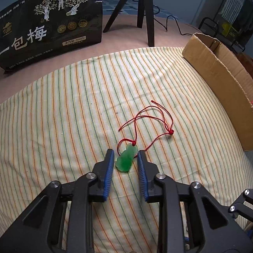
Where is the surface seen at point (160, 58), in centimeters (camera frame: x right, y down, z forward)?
(6.5, -12.8, 19.5)

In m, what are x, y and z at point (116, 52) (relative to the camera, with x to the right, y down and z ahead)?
(-0.018, -0.129, 0.182)

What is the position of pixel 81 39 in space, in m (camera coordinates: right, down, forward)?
(-0.085, -0.167, 0.174)

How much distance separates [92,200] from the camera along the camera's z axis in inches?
2.45

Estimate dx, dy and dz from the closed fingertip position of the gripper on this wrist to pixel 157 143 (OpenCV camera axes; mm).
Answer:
(39, -12, 3)

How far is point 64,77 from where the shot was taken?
0.15 metres

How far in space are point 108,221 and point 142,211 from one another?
0.04 metres

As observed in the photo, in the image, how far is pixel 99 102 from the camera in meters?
0.14

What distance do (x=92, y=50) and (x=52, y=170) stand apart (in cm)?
20.9

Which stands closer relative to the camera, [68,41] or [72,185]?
[72,185]

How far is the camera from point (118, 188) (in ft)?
0.37

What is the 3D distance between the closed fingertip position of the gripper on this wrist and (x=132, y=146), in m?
0.01

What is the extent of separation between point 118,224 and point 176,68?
0.25 metres

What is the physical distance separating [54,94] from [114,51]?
0.14m

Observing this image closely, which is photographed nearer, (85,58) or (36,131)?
(36,131)

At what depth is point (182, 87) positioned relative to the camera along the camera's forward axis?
175 mm

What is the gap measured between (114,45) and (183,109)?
0.593 ft

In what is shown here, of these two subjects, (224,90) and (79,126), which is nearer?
(79,126)

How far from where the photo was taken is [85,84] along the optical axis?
15.0 cm

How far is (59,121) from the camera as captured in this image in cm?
12.8

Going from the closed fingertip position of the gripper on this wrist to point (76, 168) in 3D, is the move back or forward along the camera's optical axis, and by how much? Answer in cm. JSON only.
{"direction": "back", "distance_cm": 1.9}

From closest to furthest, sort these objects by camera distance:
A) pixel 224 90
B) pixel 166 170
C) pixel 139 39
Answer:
pixel 166 170 < pixel 224 90 < pixel 139 39

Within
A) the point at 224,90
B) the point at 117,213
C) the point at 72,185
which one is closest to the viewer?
the point at 72,185

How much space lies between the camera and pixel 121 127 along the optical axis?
0.446ft

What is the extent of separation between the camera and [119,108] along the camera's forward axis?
14.4cm

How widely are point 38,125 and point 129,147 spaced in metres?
0.12

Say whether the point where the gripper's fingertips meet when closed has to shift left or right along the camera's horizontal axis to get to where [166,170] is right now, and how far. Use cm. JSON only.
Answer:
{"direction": "right", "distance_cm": 4.7}
